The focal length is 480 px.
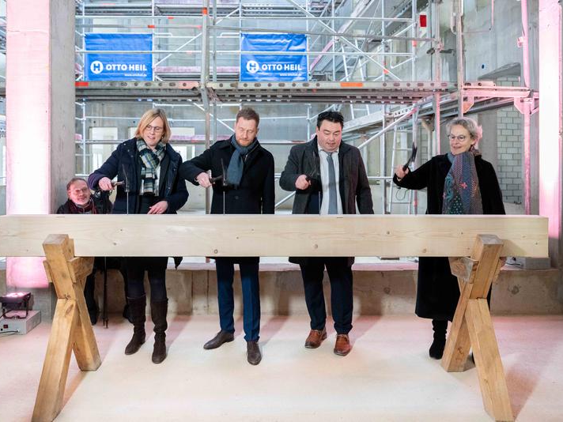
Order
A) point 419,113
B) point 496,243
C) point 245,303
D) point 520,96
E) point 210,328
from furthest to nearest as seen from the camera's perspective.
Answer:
point 419,113
point 520,96
point 210,328
point 245,303
point 496,243

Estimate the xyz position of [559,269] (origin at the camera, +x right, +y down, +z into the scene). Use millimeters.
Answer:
(2278, 483, 3912)

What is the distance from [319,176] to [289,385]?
1.23 metres

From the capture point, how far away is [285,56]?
6.11 metres

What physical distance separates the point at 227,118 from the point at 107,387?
9.40 m

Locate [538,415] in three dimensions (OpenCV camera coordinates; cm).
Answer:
(119, 95, 221)

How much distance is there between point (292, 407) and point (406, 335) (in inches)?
54.9

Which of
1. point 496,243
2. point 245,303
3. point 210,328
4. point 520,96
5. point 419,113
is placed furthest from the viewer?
point 419,113

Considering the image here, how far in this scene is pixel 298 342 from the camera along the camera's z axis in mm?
3188

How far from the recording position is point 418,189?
3019 millimetres

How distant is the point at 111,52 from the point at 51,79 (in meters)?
2.06

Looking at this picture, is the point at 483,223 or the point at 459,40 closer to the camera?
the point at 483,223

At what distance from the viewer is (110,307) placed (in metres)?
3.77

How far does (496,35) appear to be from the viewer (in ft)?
20.9

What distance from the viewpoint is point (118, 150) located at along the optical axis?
2.97 metres

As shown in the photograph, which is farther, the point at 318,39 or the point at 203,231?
the point at 318,39

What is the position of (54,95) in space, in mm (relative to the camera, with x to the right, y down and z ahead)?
(-1698, -865, 3551)

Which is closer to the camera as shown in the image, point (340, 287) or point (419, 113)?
point (340, 287)

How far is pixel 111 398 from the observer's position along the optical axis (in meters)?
2.34

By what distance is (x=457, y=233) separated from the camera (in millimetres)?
2343

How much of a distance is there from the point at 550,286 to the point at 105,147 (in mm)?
10163

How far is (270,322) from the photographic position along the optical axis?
367 cm

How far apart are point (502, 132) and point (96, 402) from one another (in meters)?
6.80
